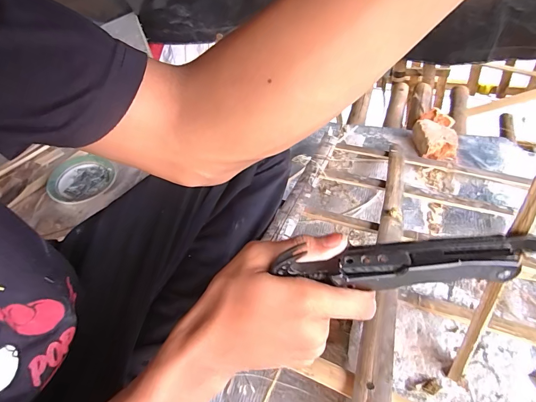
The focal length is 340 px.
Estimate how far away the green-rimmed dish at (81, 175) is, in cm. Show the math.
Opposite edges: (47, 194), (113, 163)
Physical size ≈ 15.5 cm
Size in pixels = √((113 - 47)² + (194 - 163)²) = 73 px
Depth = focal length × physical size / size in pixels = 340 × 15.5 / 73 = 72.2 cm
